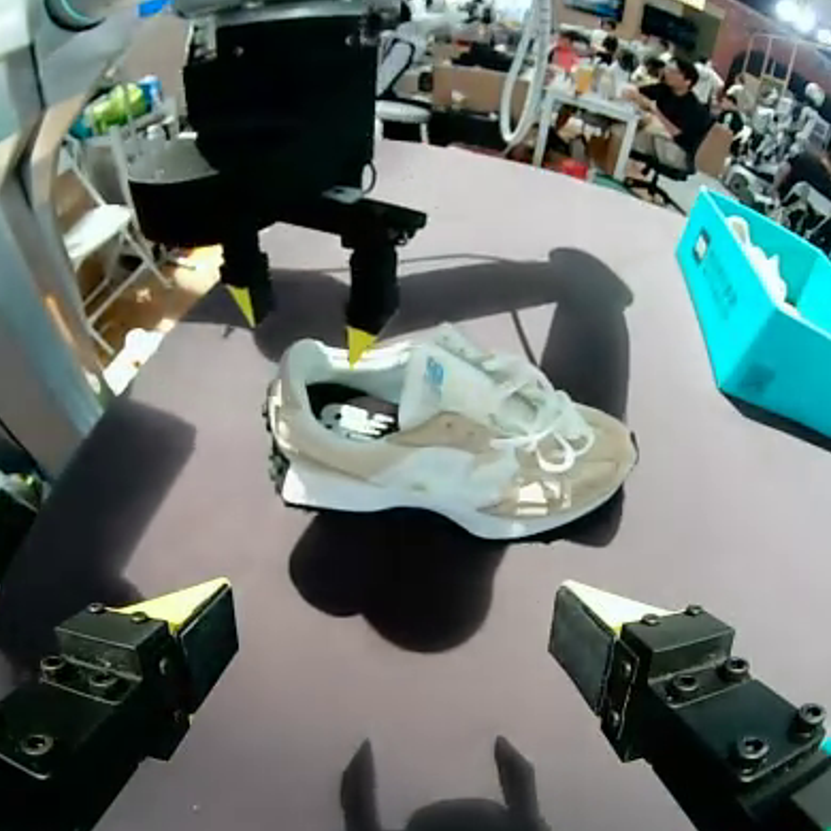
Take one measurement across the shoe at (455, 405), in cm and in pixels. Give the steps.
Actual size ≈ 12.1 cm
Endpoints: (437, 512), (467, 340)
Size in the image = sqrt((467 - 437)^2 + (512 - 340)^2) = 175 px
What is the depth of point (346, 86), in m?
0.140
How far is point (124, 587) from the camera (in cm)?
29.0
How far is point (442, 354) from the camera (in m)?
0.282
